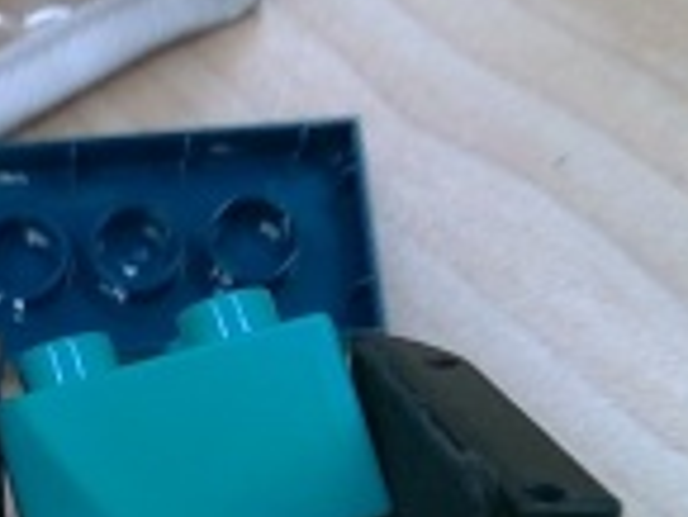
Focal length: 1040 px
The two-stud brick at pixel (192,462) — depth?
About 8.8 cm

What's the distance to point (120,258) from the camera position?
About 14.1 cm

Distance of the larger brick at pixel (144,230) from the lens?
About 14.3 cm

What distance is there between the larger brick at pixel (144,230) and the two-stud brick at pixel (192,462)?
About 6.1 cm

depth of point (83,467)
About 8.5 cm

